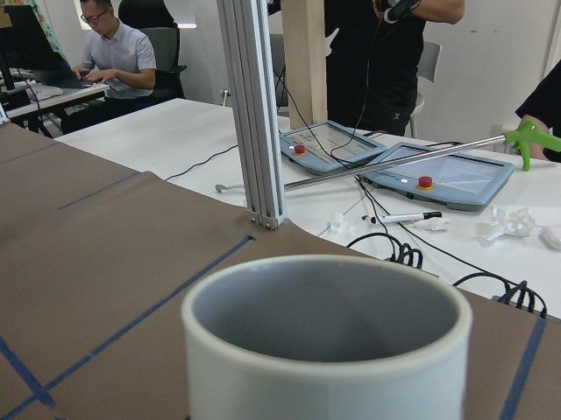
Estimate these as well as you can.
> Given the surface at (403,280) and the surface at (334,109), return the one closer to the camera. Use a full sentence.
In the comparison between the surface at (403,280) and the surface at (334,109), the closer to the camera is the surface at (403,280).
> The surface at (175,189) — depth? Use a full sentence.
In this image, the depth of the surface at (175,189) is roughly 83.1 cm.
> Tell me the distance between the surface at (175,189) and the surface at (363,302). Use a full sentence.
The surface at (175,189) and the surface at (363,302) sit about 72.8 cm from each other.
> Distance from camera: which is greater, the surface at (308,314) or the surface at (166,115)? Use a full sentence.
As for the surface at (308,314) and the surface at (166,115), the farther away is the surface at (166,115).
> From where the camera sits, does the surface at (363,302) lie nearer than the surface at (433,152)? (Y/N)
Y
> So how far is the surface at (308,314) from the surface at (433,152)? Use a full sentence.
The direct distance between the surface at (308,314) and the surface at (433,152) works out to 89.1 cm.
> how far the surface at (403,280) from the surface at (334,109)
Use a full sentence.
The distance from the surface at (403,280) to the surface at (334,109) is 142.0 cm.
